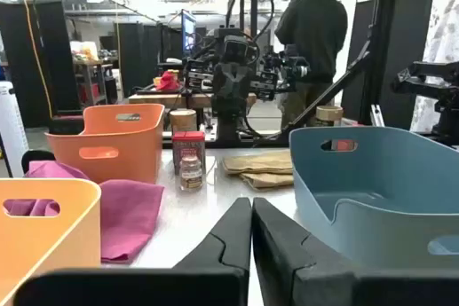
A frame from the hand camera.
how far in front of the tool tip is the tiny dark-topped jar located at (x=191, y=178), along the approach
A: 18.4 cm
B: 38.5 cm
Answer:
B
How far to go forward till I'm level with the red tin located at (x=187, y=146)?
A: 26.2 cm
B: 39.6 cm
C: 90.6 cm
D: 59.9 cm
Answer:
B
What's the sideways correction so the jaws line up with the red tin located at (x=187, y=146)?
A: right by 8.1 cm
B: left by 8.1 cm
Answer:
B
How far left/right must the TCP travel to sit in line with the tiny dark-topped jar located at (x=191, y=178)?
A: right by 7.5 cm
B: left by 7.5 cm
Answer:
B
